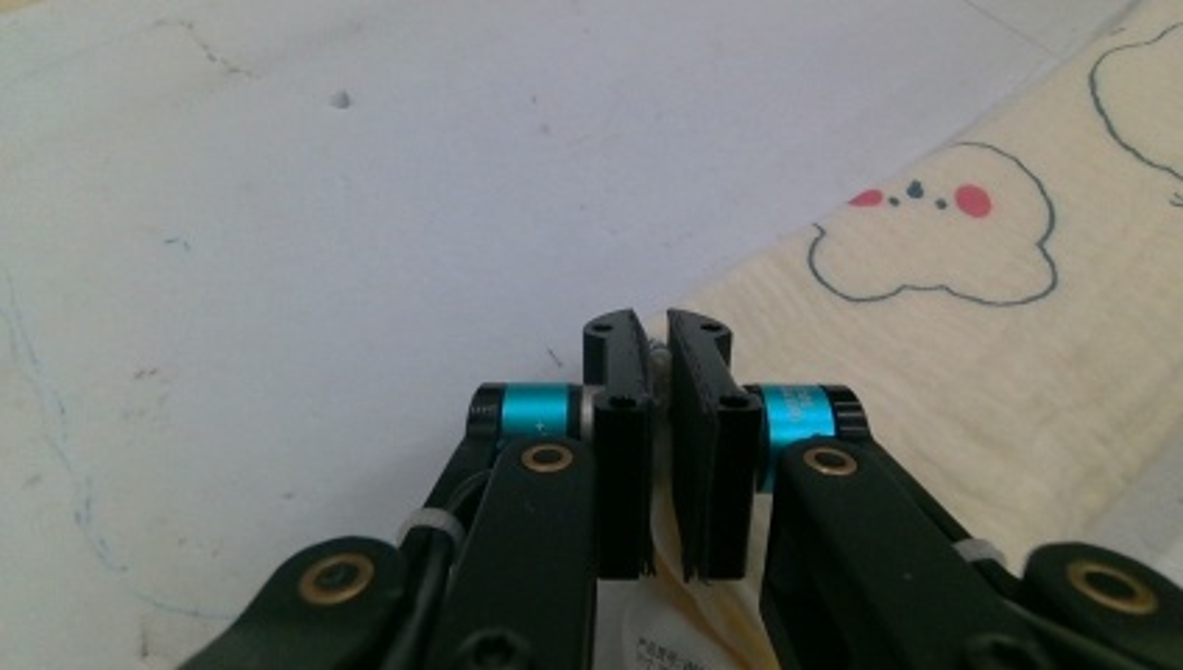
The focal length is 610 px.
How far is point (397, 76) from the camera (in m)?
0.177
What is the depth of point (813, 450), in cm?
7.2
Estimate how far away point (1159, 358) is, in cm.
13.9
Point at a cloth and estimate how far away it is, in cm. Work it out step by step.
Pixel: (975, 300)
Edge pixels: (931, 153), (1138, 475)
Size in pixels = sqrt((1138 - 931)^2 + (475 - 153)^2) = 383 px
Actual size ≈ 9.3 cm
Distance from the camera = focal length * actual size / size in pixels = 610 * 9.3 / 383 = 14.8 cm
